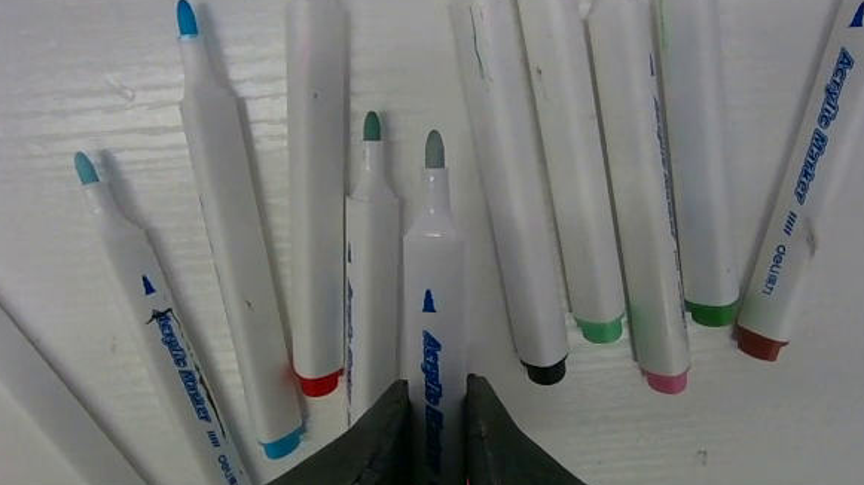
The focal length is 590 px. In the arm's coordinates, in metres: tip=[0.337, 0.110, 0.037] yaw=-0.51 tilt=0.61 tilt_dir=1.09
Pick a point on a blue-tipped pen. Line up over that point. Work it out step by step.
Blue-tipped pen: pixel (185, 14)
Where the gripper would land: (440, 392)
Error right in the picture ≈ -0.053 m
Error up in the picture ≈ 0.088 m
Picture right, in the arm's axes = (cos(yaw), sin(yaw)) = (cos(-0.51), sin(-0.51)) = (0.873, -0.488)
Picture up, in the arm's axes = (-sin(yaw), cos(yaw)) = (0.488, 0.873)
Move = error right * picture right + error up * picture up = -0.053 * (0.873, -0.488) + 0.088 * (0.488, 0.873) = (-0.003, 0.103) m
New position = tip + move = (0.337, 0.110) + (-0.003, 0.103) = (0.334, 0.213) m
Distance to move = sqrt((-0.003)^2 + 0.103^2) = 0.103 m
Lined up before the move (within 0.02 m)? 0.103 >= 0.02, so no
